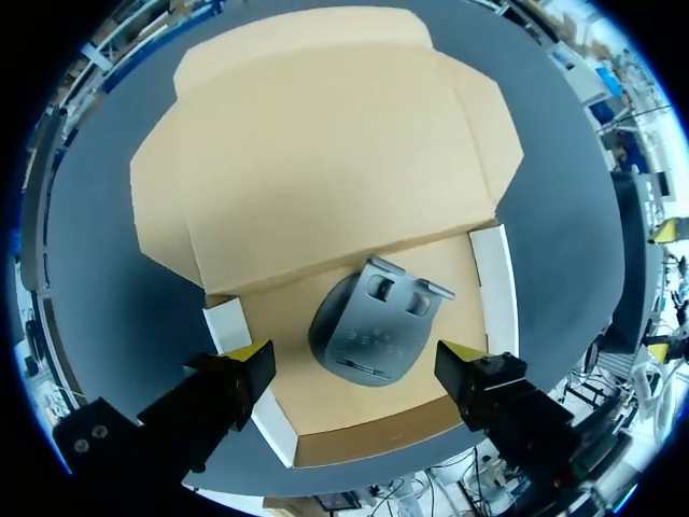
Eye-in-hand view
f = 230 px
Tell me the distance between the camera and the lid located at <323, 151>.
About 4.4 in.

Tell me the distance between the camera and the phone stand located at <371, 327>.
About 5.7 in.

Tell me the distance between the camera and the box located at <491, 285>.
About 6.4 in.

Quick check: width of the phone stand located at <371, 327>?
About 3.1 in.

